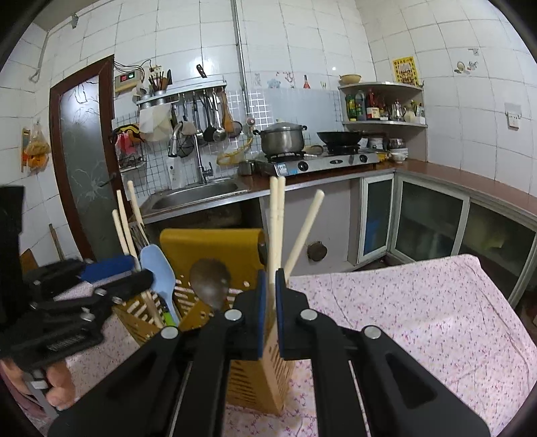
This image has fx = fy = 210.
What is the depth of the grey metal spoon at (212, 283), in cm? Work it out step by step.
True size ≈ 3.5 cm
Opposite edges: (189, 277), (229, 289)
Size in the image = √((229 - 189)² + (289 - 277)²) = 42 px
Depth = focal length · true size / size in the image = 210 · 3.5 / 42 = 17.5 cm
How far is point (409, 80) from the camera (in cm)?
114.3
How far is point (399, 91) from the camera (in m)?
1.218
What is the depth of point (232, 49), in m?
1.069
